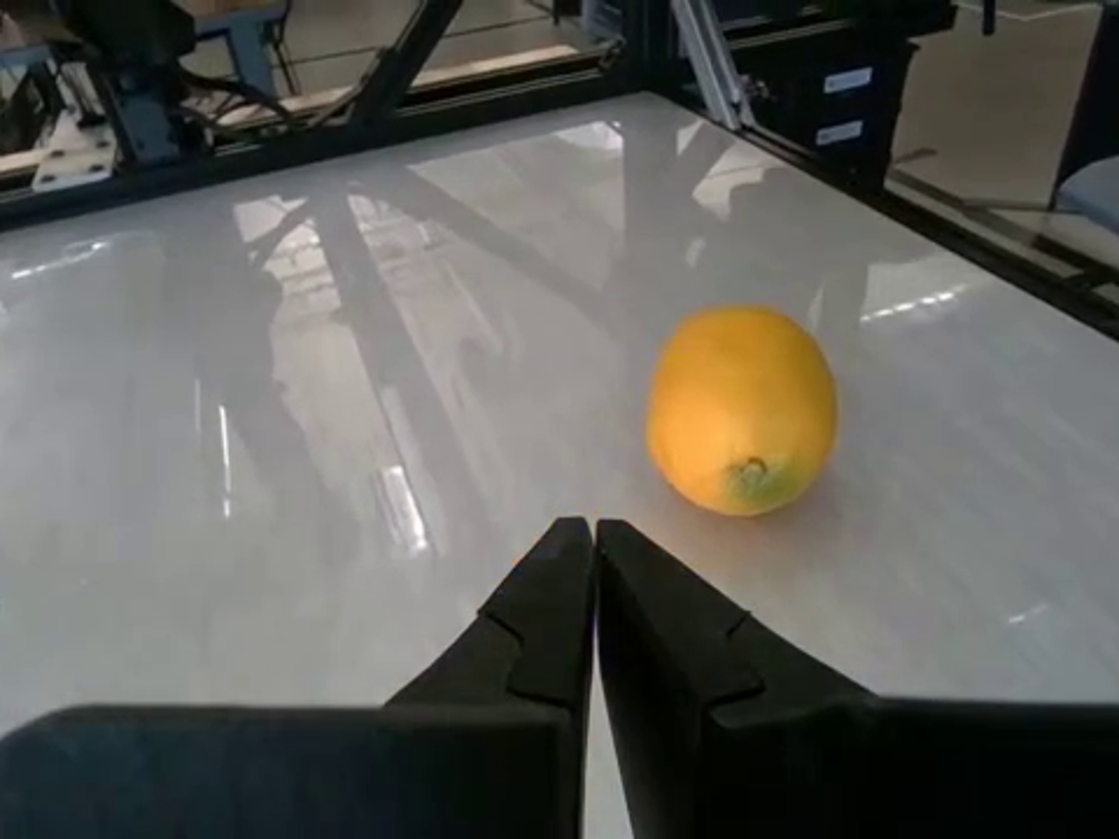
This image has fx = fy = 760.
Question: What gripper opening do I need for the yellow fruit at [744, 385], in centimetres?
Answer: 5.3

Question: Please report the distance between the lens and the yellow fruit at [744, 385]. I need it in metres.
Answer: 0.207

